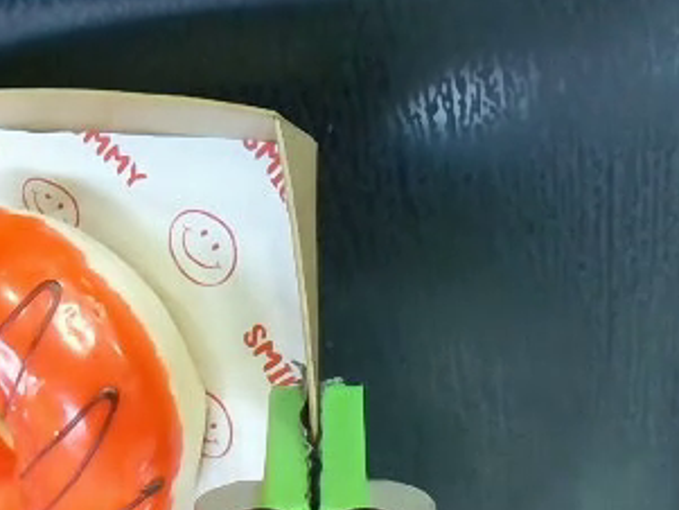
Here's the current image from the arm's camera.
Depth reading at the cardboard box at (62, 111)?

0.162 meters

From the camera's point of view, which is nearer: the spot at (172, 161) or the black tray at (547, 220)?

the spot at (172, 161)

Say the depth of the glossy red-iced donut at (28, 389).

0.158 meters

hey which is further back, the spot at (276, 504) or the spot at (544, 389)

the spot at (544, 389)

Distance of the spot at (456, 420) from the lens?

0.245 meters

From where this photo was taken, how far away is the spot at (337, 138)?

0.209 meters

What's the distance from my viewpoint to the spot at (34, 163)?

0.167 meters

